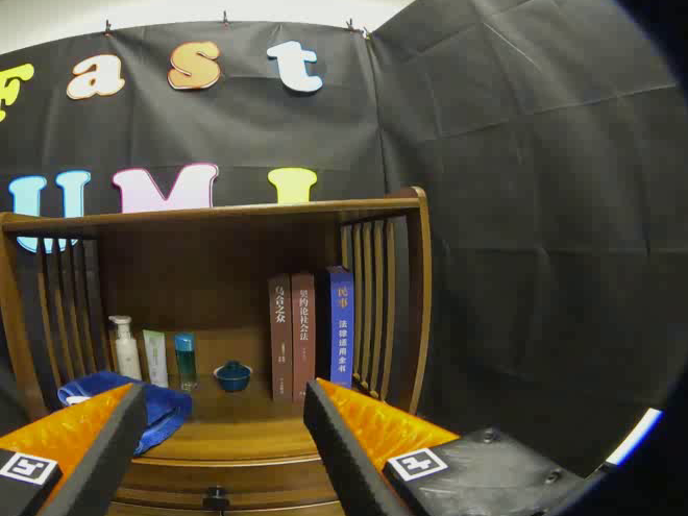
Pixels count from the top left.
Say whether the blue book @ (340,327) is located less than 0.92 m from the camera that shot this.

yes

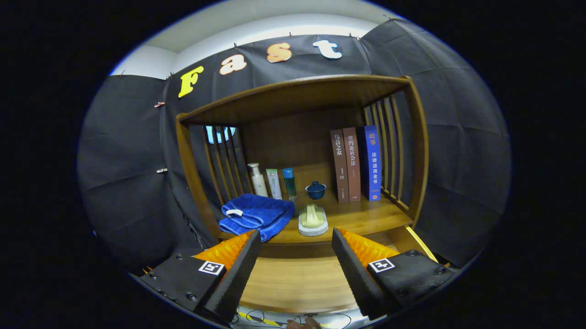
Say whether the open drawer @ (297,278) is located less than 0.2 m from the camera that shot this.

no

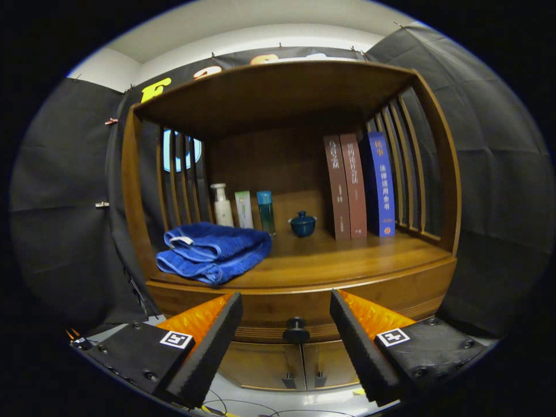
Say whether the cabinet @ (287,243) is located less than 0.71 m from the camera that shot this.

yes

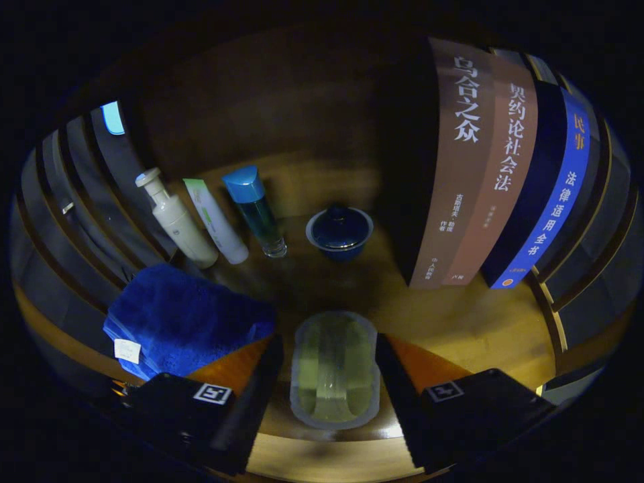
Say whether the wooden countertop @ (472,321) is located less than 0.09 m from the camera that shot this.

no

